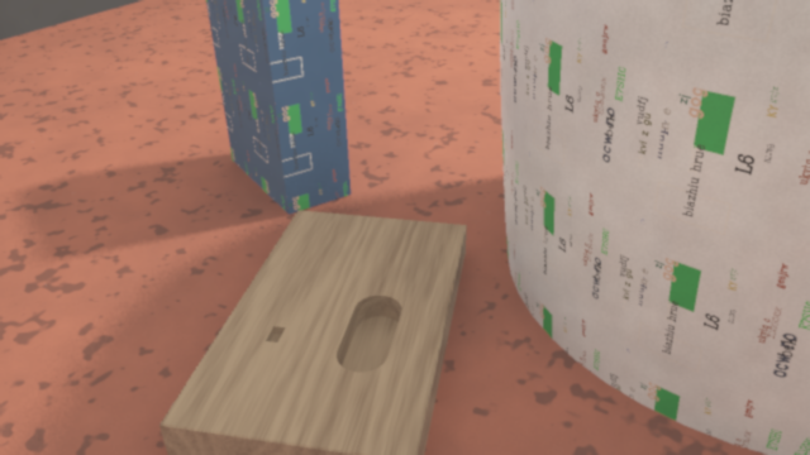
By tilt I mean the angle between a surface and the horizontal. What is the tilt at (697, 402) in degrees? approximately 83 deg
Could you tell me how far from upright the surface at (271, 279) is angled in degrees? approximately 90 deg
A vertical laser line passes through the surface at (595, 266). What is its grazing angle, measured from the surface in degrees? approximately 6 deg
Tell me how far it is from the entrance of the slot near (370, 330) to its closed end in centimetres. approximately 1 cm
